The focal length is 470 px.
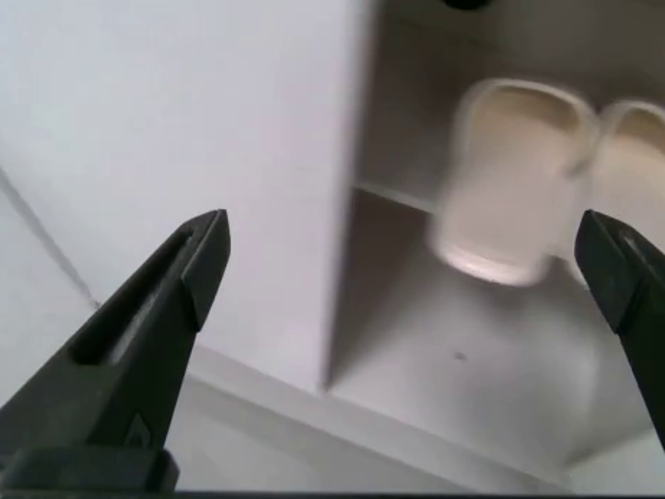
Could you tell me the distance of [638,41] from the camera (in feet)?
1.261

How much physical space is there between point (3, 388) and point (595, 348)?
2.397 feet

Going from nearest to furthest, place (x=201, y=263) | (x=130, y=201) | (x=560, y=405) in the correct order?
(x=201, y=263)
(x=130, y=201)
(x=560, y=405)

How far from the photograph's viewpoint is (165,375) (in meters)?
0.097

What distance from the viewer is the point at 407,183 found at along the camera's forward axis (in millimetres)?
354

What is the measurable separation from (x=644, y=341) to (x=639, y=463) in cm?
33.9

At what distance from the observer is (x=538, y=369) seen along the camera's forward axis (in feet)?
1.686

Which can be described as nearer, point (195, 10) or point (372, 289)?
point (195, 10)

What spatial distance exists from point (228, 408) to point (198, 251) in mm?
570

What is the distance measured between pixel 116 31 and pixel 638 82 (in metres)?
0.425

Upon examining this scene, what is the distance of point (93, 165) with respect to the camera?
1.046 feet

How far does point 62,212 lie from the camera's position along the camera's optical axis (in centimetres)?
38.7

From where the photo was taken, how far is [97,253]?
0.420 metres

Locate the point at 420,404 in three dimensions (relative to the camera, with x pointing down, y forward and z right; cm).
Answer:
(16.6, 49.7, 9.5)

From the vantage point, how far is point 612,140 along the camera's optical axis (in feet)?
1.164

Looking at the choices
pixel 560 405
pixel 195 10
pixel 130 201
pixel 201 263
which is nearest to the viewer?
pixel 201 263

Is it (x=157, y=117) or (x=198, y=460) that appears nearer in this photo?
(x=157, y=117)

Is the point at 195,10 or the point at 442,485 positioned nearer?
the point at 195,10

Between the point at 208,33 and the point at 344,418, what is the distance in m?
0.525

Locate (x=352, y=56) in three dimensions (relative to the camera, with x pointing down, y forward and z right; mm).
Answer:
(-78, 190, 8)

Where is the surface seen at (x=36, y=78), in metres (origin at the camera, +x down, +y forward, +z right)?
(-0.095, 0.274, -0.163)

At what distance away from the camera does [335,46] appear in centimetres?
19.0

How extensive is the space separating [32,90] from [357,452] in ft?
1.722
